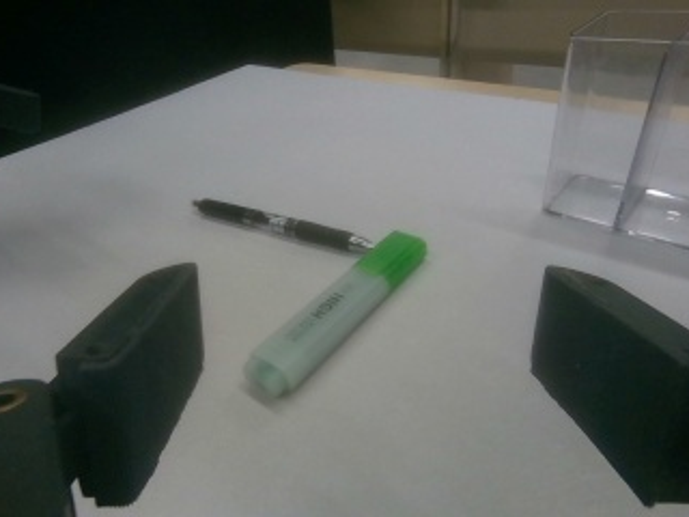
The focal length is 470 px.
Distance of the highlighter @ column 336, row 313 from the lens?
21.9 cm
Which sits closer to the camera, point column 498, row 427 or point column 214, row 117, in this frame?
Point column 498, row 427
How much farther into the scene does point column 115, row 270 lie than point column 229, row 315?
4.3 cm
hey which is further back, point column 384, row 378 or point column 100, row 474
Point column 384, row 378
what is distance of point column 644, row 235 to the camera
26.9 cm
